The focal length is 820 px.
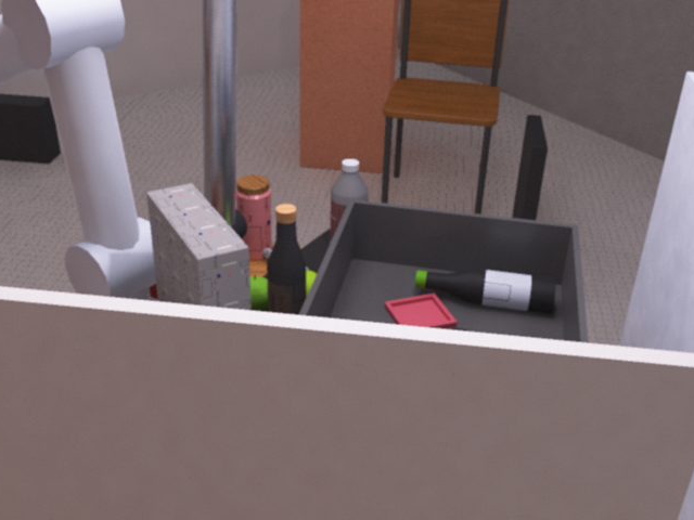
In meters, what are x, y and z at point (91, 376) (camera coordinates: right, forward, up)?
(-0.250, 0.805, -0.114)

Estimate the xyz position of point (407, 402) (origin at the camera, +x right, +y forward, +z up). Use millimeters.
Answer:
(56, 771, -133)

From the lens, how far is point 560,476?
2.604ft

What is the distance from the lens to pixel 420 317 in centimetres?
136.5

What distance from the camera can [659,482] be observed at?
0.782m

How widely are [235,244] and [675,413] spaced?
494 millimetres

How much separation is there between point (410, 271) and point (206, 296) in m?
0.619

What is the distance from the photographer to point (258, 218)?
4.825 ft

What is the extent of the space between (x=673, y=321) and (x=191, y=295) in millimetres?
753

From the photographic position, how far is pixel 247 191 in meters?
1.444

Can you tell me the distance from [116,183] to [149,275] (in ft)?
0.467

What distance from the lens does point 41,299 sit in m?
0.771

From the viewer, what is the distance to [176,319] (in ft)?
2.480

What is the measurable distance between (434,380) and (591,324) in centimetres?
214.5

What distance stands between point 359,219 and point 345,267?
3.67 inches

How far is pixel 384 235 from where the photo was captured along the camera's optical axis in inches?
58.73

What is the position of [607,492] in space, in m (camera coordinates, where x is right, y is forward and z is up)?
(0.252, 0.796, -0.225)

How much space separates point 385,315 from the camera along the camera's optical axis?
137.3cm
